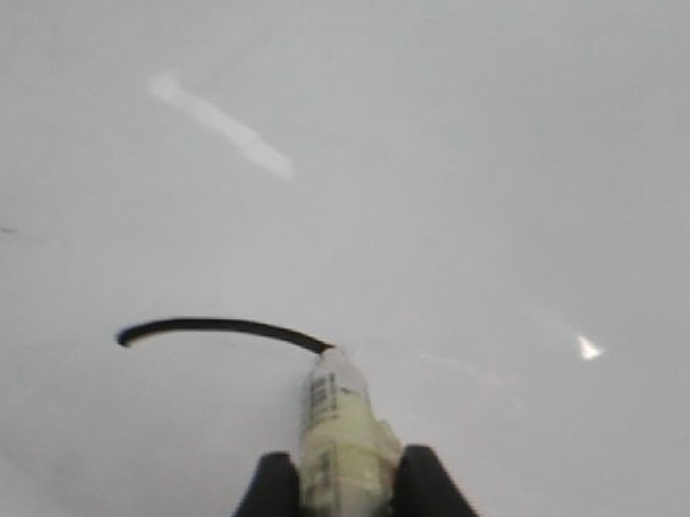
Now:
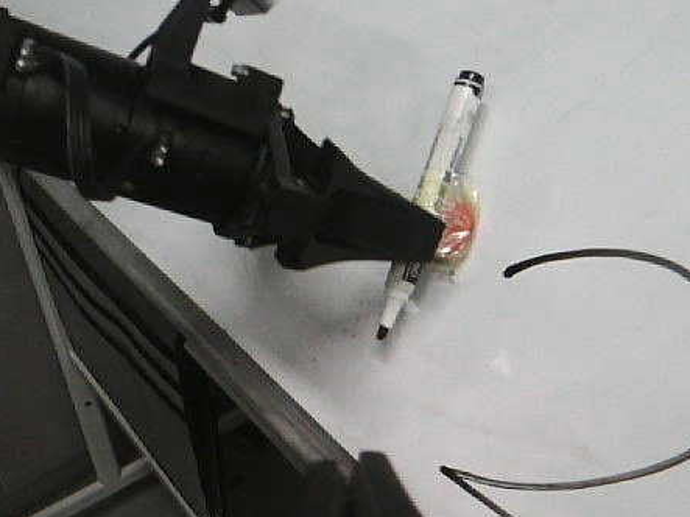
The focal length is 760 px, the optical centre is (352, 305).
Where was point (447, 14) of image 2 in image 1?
out of view
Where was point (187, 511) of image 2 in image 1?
out of view
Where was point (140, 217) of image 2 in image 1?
out of view
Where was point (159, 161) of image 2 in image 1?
moved
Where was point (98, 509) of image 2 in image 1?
out of view
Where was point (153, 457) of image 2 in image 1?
out of view
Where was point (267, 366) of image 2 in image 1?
out of view
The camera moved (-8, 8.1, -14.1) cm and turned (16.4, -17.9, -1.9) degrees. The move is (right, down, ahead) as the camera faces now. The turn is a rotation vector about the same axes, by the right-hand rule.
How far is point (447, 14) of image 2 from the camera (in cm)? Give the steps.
In image 1: out of view, so can't triangulate
Depth by eye ~ 40.8 cm
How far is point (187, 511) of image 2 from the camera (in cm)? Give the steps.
In image 1: out of view, so can't triangulate
Depth by eye ~ 89.2 cm
